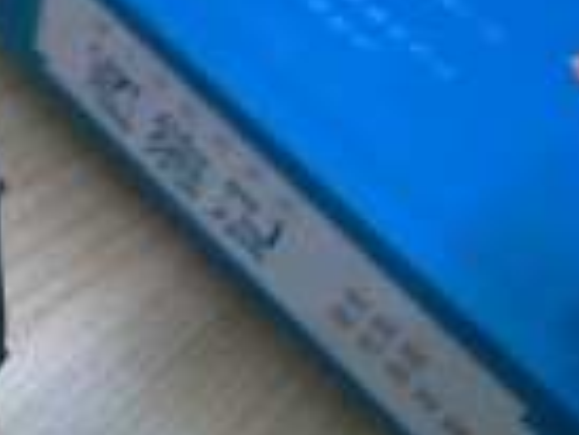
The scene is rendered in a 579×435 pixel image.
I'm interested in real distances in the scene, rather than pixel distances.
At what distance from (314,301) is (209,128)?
2.7 centimetres

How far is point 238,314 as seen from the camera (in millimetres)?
148

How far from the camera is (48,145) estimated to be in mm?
154

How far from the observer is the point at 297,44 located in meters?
0.121

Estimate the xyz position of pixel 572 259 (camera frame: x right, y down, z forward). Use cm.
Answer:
(3.5, 0.5, 11.7)

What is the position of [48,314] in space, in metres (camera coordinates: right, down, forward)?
(-0.037, 0.015, 0.139)

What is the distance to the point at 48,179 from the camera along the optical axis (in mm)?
151

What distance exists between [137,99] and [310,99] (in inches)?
1.01

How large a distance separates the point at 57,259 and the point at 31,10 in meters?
0.039

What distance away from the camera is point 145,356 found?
0.460 ft

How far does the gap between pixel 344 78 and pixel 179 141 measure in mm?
24

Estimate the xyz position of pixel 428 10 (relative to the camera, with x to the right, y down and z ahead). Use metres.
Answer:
(0.020, -0.030, 0.131)

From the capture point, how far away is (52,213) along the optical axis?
0.486 ft

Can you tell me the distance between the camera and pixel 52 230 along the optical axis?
0.146 metres

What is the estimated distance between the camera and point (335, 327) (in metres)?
0.124

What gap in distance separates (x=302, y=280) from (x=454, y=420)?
0.026 meters

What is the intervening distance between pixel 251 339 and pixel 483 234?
47mm

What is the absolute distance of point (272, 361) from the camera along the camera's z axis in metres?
0.146
